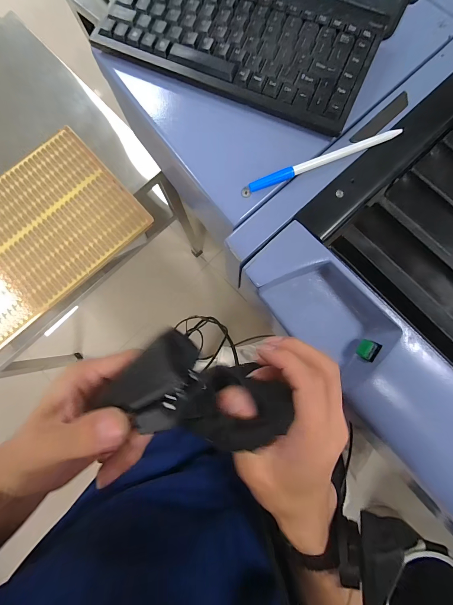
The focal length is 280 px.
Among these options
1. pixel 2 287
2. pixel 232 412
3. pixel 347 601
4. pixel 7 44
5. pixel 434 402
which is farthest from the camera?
pixel 7 44

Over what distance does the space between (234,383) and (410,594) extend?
3.417 feet

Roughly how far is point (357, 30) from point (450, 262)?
262 millimetres

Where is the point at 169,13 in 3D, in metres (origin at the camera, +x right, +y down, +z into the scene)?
(-0.062, -0.316, 0.283)

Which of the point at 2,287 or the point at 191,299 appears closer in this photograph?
the point at 2,287

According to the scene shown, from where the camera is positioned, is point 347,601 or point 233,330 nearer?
point 347,601

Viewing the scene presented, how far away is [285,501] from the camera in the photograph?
0.712ft

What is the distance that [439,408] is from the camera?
0.312 m

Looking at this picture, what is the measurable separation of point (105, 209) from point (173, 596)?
57.7 centimetres

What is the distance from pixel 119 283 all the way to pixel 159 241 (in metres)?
0.246

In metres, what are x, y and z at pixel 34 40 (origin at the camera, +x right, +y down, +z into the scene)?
(-0.479, -0.654, 0.655)

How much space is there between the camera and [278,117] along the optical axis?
0.286m

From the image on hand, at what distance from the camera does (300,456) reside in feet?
0.659

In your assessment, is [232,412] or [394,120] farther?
[394,120]

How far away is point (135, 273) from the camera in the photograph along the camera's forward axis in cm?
121.2

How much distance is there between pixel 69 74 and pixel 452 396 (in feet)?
3.228

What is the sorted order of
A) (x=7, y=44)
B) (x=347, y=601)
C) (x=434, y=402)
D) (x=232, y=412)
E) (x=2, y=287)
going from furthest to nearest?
(x=7, y=44) → (x=2, y=287) → (x=434, y=402) → (x=347, y=601) → (x=232, y=412)

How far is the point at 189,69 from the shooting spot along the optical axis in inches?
11.20

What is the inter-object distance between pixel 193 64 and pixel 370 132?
20.3 centimetres

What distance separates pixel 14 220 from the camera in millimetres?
585

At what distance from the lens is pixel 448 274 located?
0.901 feet

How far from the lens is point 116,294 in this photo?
3.945 feet

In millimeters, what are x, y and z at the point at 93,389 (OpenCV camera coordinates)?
(-90, 57, 199)
